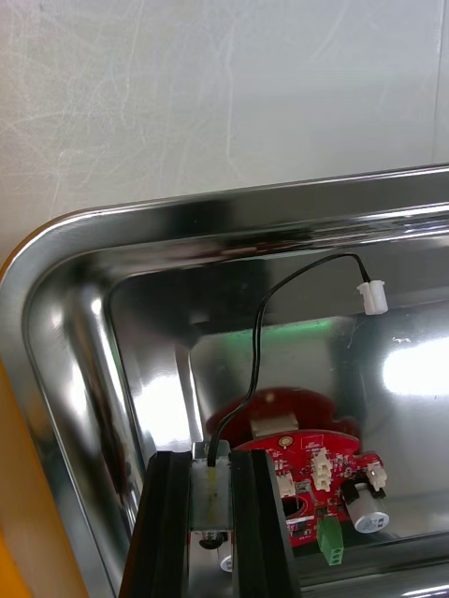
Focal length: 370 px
To bring the green block located at x=329, y=541 over to the white plug, does the robot need to move it down or up in the image?
Options: down | up
=> up
With the gripper camera fixed, should the green block located at x=329, y=541 be shifted right or left to centre it horizontally?
Options: left | right
=> left
